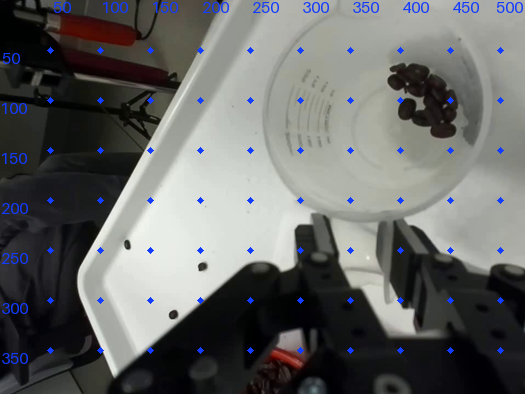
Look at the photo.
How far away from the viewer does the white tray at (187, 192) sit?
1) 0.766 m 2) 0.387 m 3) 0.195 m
2) 0.387 m
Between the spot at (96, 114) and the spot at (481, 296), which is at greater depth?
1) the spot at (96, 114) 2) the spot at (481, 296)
1) the spot at (96, 114)
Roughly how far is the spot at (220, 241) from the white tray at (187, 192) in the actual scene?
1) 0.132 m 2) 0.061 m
2) 0.061 m
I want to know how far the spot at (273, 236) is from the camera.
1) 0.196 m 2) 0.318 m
2) 0.318 m
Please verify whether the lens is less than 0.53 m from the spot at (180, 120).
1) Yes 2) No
1) Yes
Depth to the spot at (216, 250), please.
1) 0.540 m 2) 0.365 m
2) 0.365 m
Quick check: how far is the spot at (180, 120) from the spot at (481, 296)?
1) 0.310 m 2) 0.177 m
1) 0.310 m
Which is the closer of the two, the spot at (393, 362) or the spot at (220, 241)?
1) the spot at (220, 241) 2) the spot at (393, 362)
2) the spot at (393, 362)
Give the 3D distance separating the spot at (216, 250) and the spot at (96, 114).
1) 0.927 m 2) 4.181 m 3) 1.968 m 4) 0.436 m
3) 1.968 m
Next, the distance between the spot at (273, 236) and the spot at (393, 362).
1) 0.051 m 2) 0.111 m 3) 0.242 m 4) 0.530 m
3) 0.242 m
